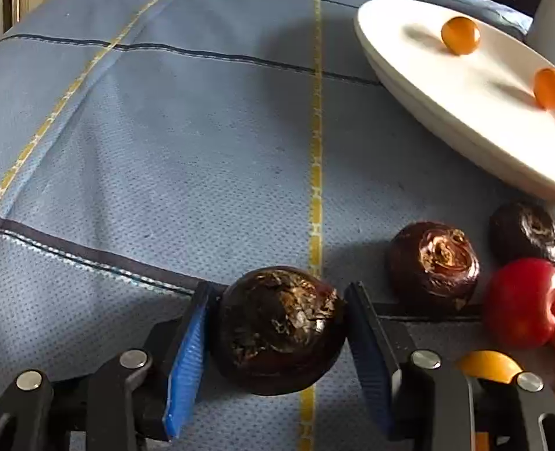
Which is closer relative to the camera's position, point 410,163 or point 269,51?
point 410,163

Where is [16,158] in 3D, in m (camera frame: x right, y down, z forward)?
(-0.144, -0.034, 0.156)

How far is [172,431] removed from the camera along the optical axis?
0.217 feet

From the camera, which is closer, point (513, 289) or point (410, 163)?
point (513, 289)

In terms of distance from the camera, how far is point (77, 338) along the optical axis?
4.45 inches

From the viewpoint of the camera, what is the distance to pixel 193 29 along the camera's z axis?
0.25m

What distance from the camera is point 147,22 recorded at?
9.97 inches

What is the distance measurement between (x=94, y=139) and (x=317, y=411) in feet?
0.55

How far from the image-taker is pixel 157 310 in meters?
0.12

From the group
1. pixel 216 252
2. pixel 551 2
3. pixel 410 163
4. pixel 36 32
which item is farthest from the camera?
pixel 551 2

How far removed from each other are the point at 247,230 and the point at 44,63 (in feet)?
0.69

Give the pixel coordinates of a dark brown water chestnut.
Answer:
(277, 330)

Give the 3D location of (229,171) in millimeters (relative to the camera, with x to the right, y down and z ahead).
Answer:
(-23, -26, 169)

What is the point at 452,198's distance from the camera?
0.582 ft

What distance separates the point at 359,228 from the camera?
15.9cm

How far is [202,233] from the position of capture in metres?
0.15

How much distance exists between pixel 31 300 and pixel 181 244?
2.71 inches

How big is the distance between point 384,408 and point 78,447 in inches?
3.89
